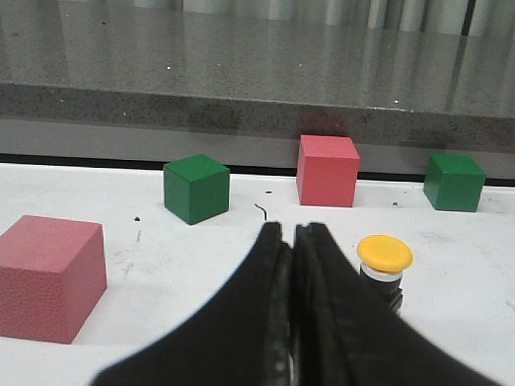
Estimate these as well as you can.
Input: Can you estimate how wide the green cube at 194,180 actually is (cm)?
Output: 6.4cm
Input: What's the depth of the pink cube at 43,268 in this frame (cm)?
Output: 31.0cm
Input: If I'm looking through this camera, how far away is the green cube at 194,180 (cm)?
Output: 46.3cm
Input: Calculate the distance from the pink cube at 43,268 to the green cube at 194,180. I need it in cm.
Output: 17.1cm
